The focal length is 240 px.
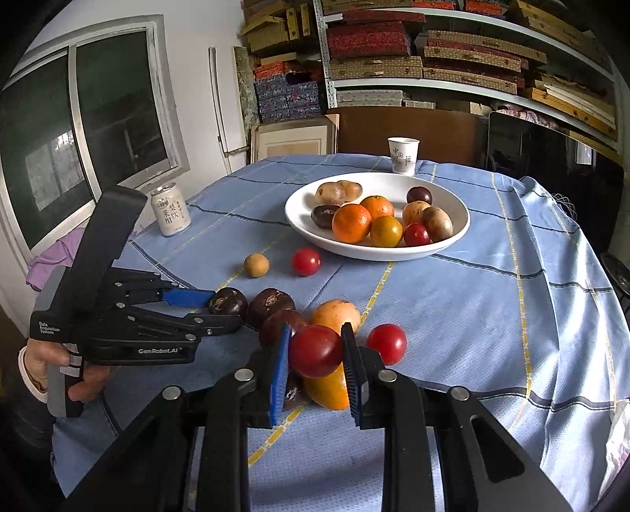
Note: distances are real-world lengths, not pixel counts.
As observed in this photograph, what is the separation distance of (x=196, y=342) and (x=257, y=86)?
191.1 centimetres

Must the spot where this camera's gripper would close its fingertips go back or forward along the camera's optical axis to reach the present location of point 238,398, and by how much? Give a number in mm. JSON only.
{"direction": "back", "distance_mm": 61}

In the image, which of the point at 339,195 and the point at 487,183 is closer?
the point at 339,195

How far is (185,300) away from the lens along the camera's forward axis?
0.213m

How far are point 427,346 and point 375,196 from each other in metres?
0.196

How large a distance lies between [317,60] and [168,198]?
1837mm

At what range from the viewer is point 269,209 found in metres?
0.417

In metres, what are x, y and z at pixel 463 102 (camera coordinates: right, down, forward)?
(0.799, -0.908, 0.911)

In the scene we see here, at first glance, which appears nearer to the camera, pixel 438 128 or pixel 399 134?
pixel 438 128

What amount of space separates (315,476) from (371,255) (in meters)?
0.198

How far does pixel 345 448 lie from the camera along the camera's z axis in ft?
0.404

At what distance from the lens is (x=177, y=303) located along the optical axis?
207 mm

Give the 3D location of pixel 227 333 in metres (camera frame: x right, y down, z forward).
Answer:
(-0.080, 0.058, 0.201)

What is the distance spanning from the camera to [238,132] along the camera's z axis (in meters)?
1.470

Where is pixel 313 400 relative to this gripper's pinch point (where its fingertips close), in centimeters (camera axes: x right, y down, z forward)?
(-0.3, 5.6, 2.3)

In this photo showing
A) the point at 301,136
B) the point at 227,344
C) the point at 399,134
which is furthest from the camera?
the point at 301,136

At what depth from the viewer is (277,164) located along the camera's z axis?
2.230ft

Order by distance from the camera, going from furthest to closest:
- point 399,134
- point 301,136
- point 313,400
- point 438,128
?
1. point 301,136
2. point 399,134
3. point 438,128
4. point 313,400

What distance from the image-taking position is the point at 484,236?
286 mm

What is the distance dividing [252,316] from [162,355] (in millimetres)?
95

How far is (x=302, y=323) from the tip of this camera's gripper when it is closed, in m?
0.048

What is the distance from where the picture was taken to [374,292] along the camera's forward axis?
233mm

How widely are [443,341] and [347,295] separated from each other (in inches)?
3.99

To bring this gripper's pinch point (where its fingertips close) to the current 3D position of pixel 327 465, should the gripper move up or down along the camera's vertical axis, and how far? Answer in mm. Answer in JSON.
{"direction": "down", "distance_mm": 85}

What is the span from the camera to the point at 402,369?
16.5cm

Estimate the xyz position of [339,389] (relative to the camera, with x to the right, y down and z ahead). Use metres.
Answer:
(0.014, 0.073, 0.134)
